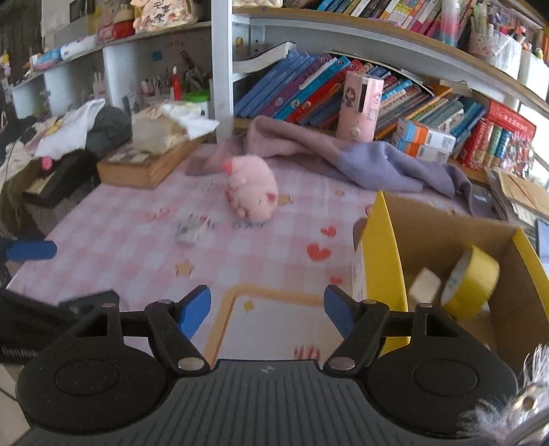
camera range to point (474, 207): 43 cm
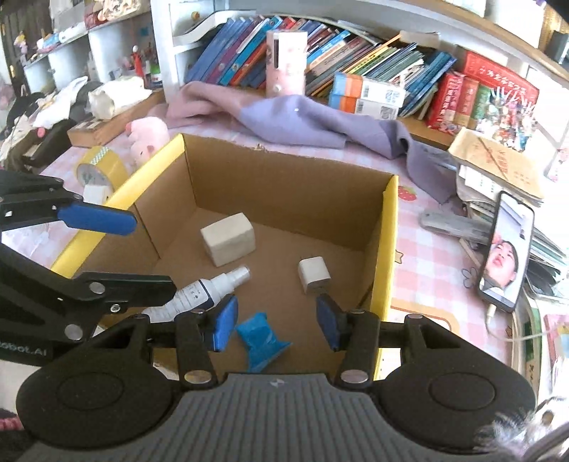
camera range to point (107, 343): 7 cm
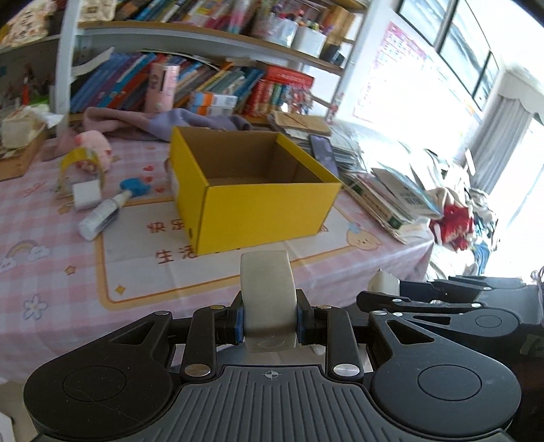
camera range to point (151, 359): 6 cm
